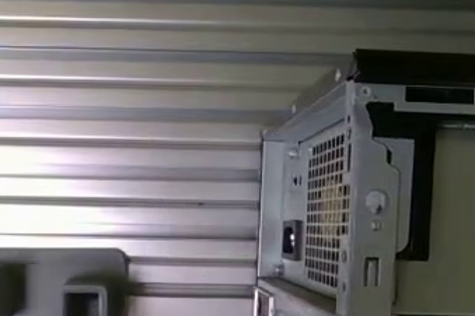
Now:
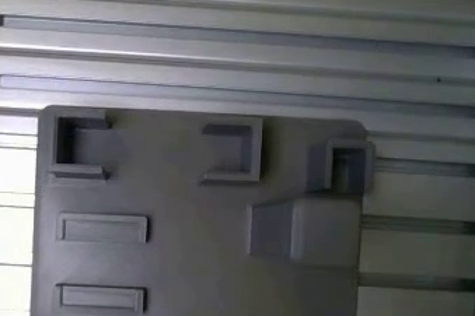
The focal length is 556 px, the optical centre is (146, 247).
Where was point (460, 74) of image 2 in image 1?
[219, 197]
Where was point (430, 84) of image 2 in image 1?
[190, 208]
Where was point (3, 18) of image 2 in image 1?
out of view
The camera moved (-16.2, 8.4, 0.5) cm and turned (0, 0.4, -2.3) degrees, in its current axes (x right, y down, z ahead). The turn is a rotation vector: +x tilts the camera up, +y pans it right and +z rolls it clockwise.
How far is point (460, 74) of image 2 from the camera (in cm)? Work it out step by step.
Match in image 1: (219, 197)
Lens distortion: small
Without the rotation = (219, 197) rotated by (0, -0.4, 2.3) degrees = (217, 200)
Disparity in x = 217 - 460 = -243 px
Pixels from centre = 217 - 146 = 71 px
Depth = (focal length * move right - pixels from centre * move ahead) / disparity = (556 * (-16.2) - 71 * 0.5) / (-243) = (-9007.2 - 35.5) / (-243) = -9042.7 / (-243) = 37.2 cm
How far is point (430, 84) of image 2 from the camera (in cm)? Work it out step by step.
Match in image 1: (190, 208)
Lens distortion: small
Without the rotation = (190, 208) rotated by (0, -0.4, 2.3) degrees = (188, 210)
Disparity in x = 188 - 430 = -242 px
Pixels from centre = 188 - 146 = 42 px
Depth = (focal length * move right - pixels from centre * move ahead) / disparity = (556 * (-16.2) - 42 * 0.5) / (-242) = (-9007.2 - 21) / (-242) = -9028.2 / (-242) = 37.3 cm
